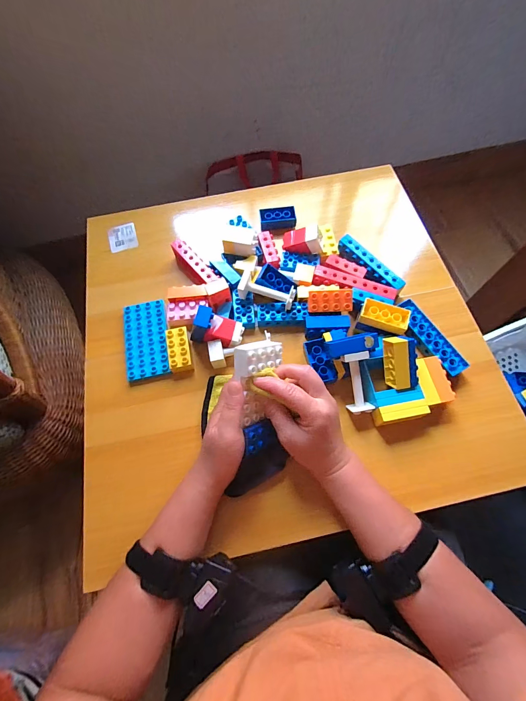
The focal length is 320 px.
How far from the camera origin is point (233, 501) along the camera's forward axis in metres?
0.40

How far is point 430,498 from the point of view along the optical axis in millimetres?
405

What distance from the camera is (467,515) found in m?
0.55

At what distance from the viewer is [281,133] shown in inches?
45.48

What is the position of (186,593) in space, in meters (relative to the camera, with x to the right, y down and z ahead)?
(-0.078, 0.249, 0.329)

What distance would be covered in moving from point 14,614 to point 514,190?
217.6 cm

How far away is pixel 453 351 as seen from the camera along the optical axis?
459 mm

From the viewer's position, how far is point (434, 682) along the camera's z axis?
22.7cm

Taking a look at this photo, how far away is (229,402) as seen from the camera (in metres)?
0.36

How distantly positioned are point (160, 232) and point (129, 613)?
1.821 ft

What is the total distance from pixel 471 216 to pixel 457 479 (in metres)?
1.30

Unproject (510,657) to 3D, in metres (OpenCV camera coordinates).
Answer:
(0.213, 0.263, 0.275)

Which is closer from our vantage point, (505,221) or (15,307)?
(15,307)

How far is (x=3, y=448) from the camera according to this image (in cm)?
59.4

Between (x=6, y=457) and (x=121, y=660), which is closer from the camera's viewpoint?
(x=121, y=660)

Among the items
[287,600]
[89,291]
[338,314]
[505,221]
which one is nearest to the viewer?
[287,600]

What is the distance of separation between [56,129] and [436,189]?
57.05 inches

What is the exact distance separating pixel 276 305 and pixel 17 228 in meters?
1.22

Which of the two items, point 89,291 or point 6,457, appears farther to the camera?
point 6,457

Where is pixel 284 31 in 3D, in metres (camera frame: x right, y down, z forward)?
(0.066, -0.984, 0.987)

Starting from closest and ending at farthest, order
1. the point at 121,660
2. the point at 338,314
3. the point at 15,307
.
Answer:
the point at 121,660 < the point at 338,314 < the point at 15,307

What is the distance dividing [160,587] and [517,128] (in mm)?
2060

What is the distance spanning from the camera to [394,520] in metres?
0.35
